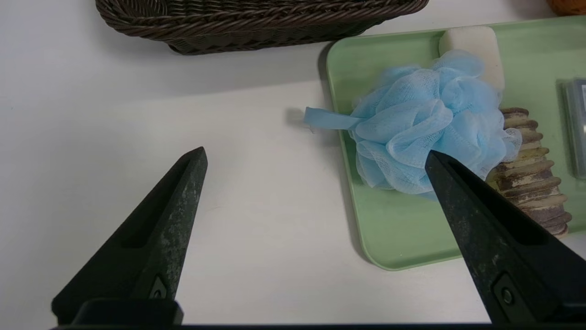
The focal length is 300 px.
Operator: Give the depth of the blue pouf seen at 425,124 relative to the camera. Round it.
Robot: Depth: 23 centimetres.
Operator: I'm trying to figure out how much farther back point 392,40 is than point 107,226. Any idea? Round it.
Robot: Close to 7 centimetres.
Operator: Point 105,185 — depth? Round it.
Robot: 31 centimetres, roughly.
